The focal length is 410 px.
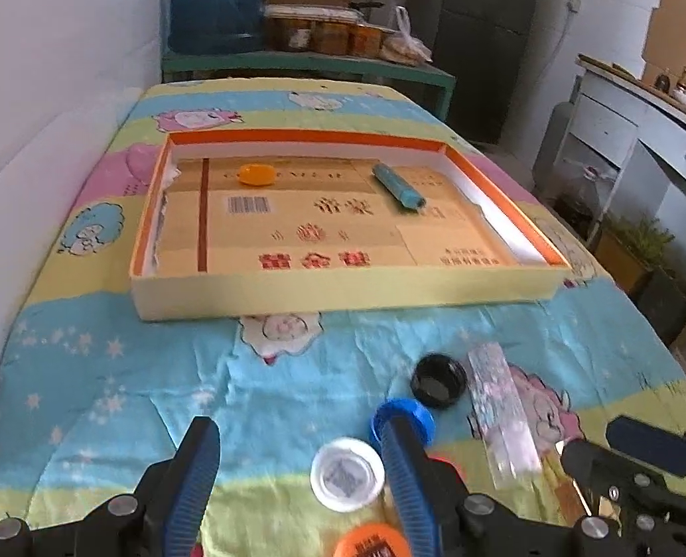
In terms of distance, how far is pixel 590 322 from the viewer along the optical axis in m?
0.285

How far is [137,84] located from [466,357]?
2.217 feet

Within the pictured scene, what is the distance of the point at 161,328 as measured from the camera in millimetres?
209

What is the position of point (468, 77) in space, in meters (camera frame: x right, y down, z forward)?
(0.698, -1.102, 1.965)

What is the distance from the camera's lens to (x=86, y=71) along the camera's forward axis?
13.06 inches

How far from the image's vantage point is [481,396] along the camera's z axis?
19.9 centimetres

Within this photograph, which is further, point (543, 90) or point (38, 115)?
point (543, 90)

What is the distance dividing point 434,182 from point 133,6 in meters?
0.558

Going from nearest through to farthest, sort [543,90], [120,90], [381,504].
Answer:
[381,504] < [120,90] < [543,90]

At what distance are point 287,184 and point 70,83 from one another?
239 millimetres

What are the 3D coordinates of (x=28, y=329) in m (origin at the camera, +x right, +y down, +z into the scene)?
(-0.186, 0.026, 0.188)

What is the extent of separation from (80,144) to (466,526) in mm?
433

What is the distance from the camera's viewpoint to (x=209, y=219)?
288mm

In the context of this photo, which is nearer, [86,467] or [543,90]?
[86,467]

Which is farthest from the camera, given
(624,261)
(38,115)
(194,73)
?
(624,261)

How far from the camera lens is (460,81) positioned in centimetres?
197.0

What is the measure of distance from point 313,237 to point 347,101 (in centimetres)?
44.4

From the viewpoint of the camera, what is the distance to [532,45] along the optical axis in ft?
6.368

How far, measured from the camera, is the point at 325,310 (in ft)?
0.790

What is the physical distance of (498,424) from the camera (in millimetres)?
182

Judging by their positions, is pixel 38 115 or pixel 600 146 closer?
pixel 38 115

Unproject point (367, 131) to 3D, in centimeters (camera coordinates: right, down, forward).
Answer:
(3.6, -19.9, 52.8)

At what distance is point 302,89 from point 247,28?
1.418 ft
